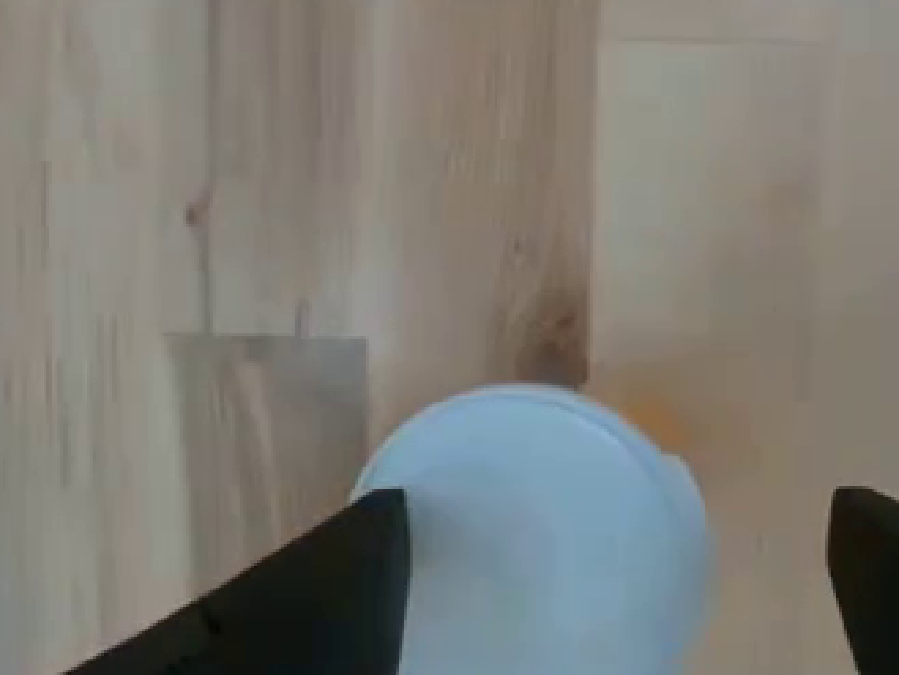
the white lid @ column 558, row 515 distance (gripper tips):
0.8 centimeters.
